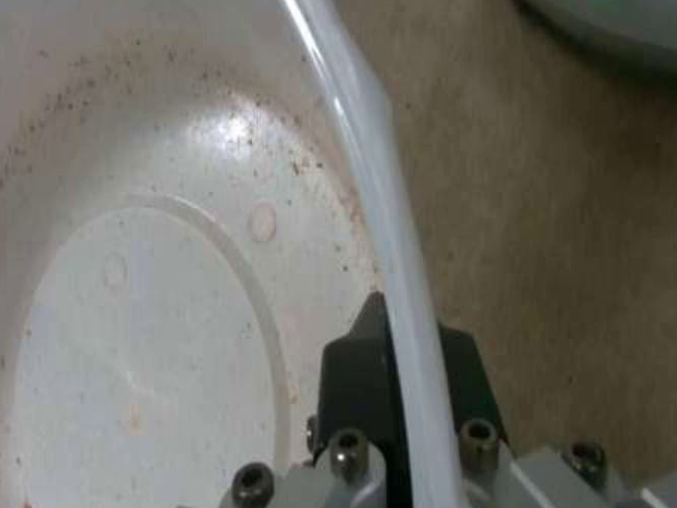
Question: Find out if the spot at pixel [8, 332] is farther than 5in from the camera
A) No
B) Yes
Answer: B

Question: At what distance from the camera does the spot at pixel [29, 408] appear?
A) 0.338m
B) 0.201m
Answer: B

